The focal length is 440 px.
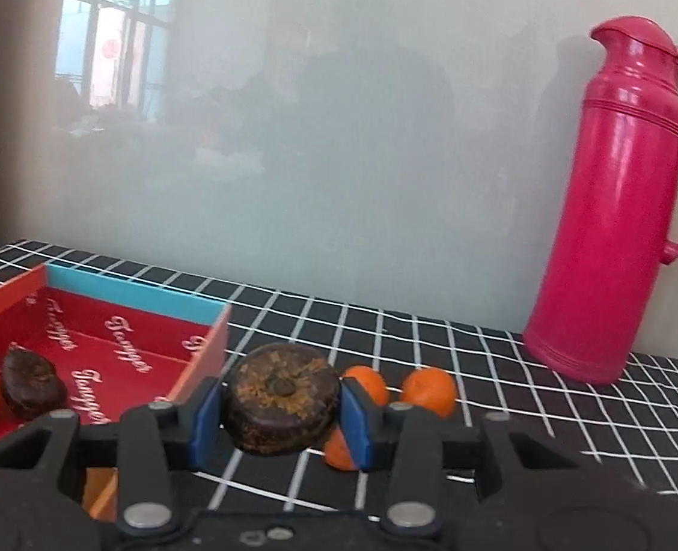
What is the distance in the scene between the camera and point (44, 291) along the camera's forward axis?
31.4 centimetres

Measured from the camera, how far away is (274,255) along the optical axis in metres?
0.53

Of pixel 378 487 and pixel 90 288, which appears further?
pixel 90 288

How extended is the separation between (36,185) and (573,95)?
72.5 centimetres

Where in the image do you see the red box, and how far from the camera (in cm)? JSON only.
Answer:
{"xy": [148, 348], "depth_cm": 33.0}

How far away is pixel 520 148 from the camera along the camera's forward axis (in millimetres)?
472

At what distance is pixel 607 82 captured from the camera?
1.190 ft

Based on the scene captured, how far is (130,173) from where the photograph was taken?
1.692 ft

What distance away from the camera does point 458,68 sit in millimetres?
452

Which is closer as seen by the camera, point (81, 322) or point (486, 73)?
point (81, 322)

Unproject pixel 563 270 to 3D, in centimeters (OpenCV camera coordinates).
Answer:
(24.0, -0.6, 43.2)

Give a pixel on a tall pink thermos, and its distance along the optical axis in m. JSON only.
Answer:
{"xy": [617, 197], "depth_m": 0.376}

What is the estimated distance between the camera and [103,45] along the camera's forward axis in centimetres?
46.6

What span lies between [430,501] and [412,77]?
1.569 ft

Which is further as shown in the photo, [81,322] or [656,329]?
[656,329]

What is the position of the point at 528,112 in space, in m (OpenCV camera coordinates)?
(0.223, -0.185, 0.459)

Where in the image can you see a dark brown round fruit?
(282, 399)

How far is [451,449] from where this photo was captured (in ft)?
0.28

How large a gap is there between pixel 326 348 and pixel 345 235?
162mm

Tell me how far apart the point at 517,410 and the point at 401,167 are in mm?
286
